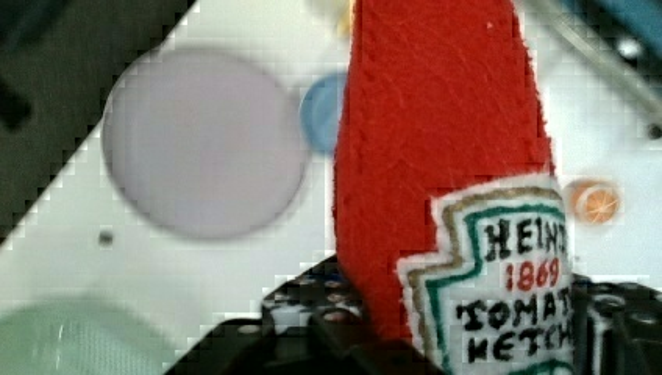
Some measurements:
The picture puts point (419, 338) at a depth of 153 mm.
